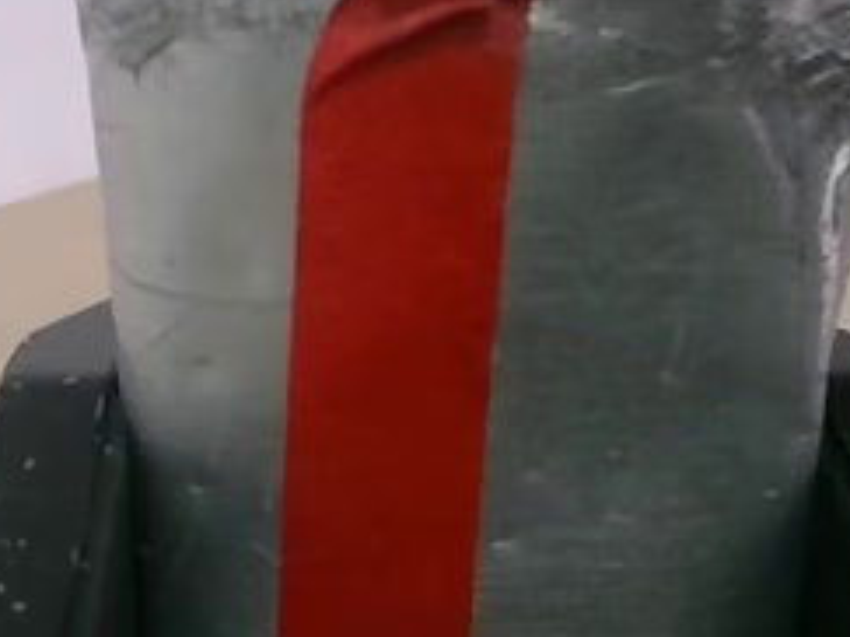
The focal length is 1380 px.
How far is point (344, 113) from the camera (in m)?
0.061
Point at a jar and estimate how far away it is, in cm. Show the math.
Location: (477, 470)
Edges: (120, 341), (827, 341)
Span in the image = 827 - 120 = 707 px
Actual span: about 3.6 cm
Depth = focal length * actual span / span in the image = 1380 * 3.6 / 707 = 7.0 cm
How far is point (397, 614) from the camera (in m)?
0.067
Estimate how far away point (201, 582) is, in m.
0.071
